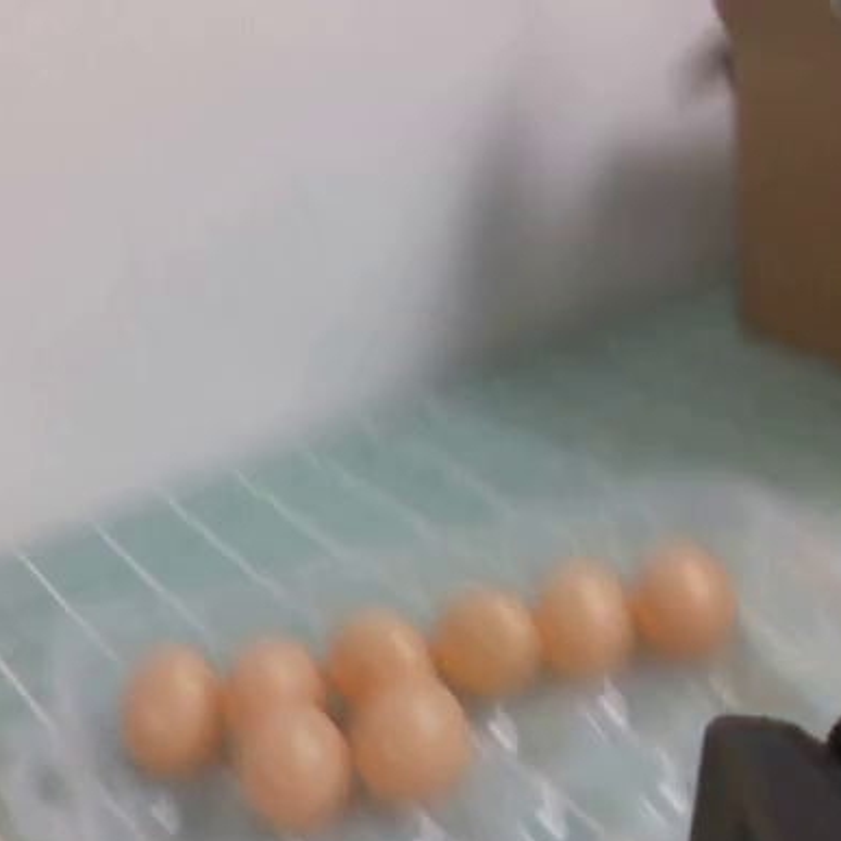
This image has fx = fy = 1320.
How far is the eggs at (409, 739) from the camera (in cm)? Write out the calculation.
Real span ≈ 4.9 cm
Edge pixels: (397, 681), (423, 803)
Span in pixels = √((423 − 397)² + (803 − 681)²) = 125 px
Distance from the camera = focal length × real span ÷ span in pixels = 1320 × 4.9 ÷ 125 = 51.7 cm
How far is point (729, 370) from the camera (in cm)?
87.1
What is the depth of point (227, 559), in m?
0.742
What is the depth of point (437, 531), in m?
0.734
